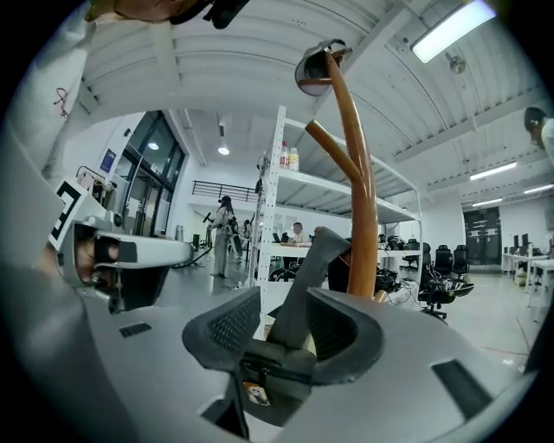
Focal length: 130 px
Query: Camera-wise, point (361, 180) or the strap @ (307, 278), which is closer? Reply in plain English.
Result: Should be point (361, 180).
Query: Where along the depth axis is point (322, 202), counting from the camera (inches)? Reply in plain English.
Result: I'd estimate 46.3in.
Query: Which is farther out, point (318, 324) or point (293, 268)? Reply in plain English.
Result: I think point (293, 268).
Query: Along the viewing direction, how far away is point (215, 125) (inches)? Reply in plain English.
Result: About 144.6in.
Query: What's the distance to point (234, 327) from the camera position (inches)? Reply in plain English.
Result: Close to 2.8in.
Query: Distance between the strap @ (307, 278) and point (389, 139) please
Give it in inches. Reply in plain English.
Result: About 113.0in.
Query: What's the distance from my viewpoint to point (389, 139) (inches)? Reply in plain English.
Result: Point (389, 139) sits about 65.8in away.
Query: Tell me how far it is between point (234, 327) and point (293, 268). Give it in inches. Reply in plain English.
Result: Close to 80.3in.
